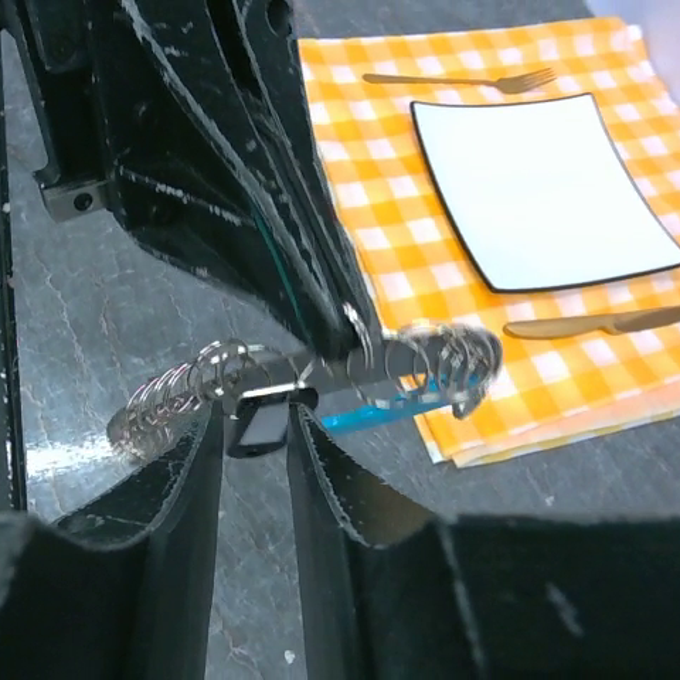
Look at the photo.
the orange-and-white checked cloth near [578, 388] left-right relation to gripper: right
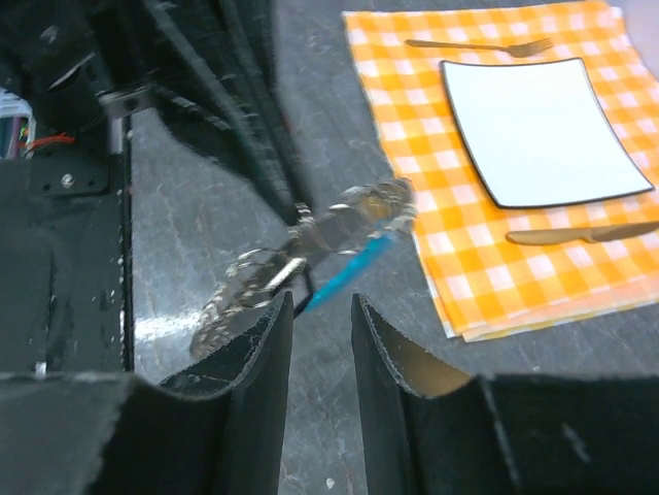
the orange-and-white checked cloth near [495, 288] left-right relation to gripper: right
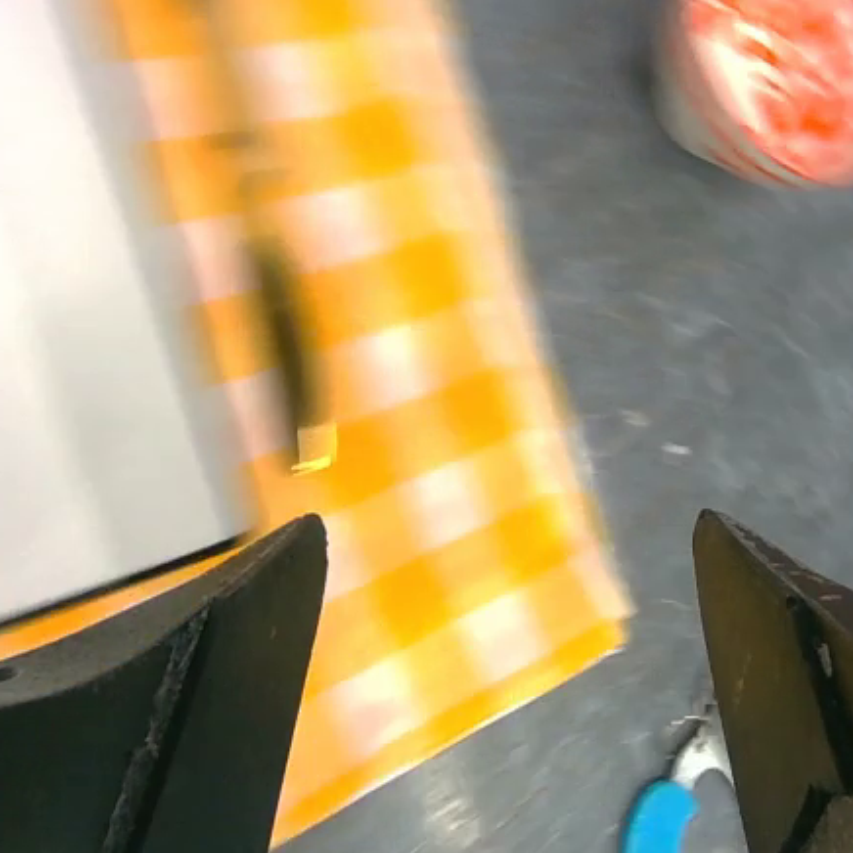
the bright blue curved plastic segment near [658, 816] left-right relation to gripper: right
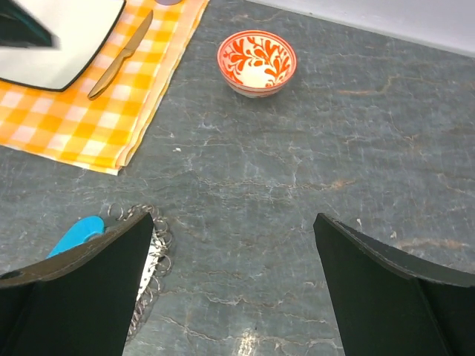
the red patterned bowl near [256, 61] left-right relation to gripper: right
